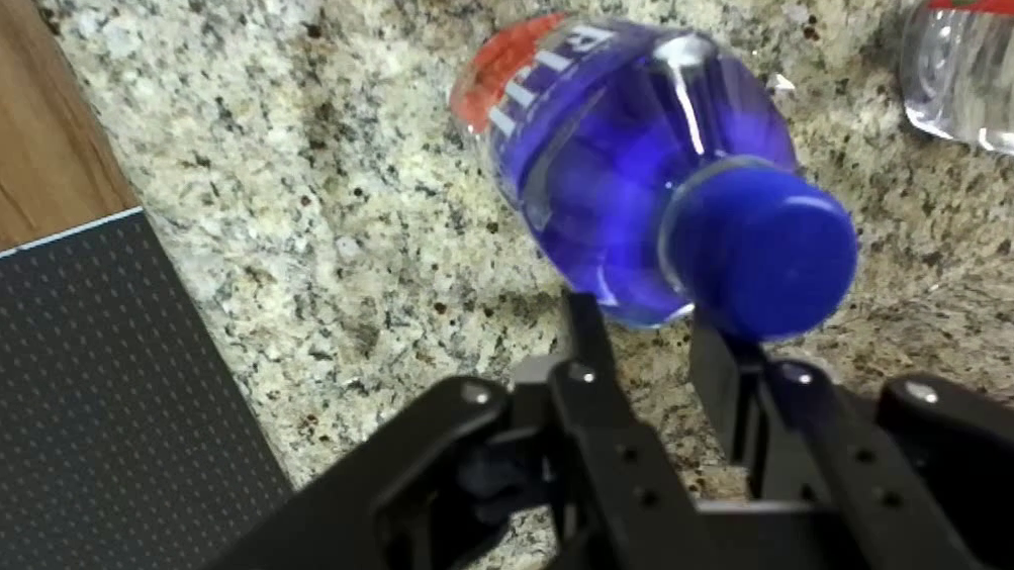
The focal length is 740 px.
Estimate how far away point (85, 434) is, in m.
1.199
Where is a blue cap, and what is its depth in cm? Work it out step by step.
Position in the image: (760, 244)
Endpoints: (719, 171), (809, 329)
Apparent span = sqrt((809 - 719)**2 + (329 - 171)**2) = 182 px
Physical span ~ 3.2 cm
Depth = focal length * physical span / apparent span = 740 * 3.2 / 182 = 13.0 cm
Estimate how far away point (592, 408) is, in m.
0.115
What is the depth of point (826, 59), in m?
0.312
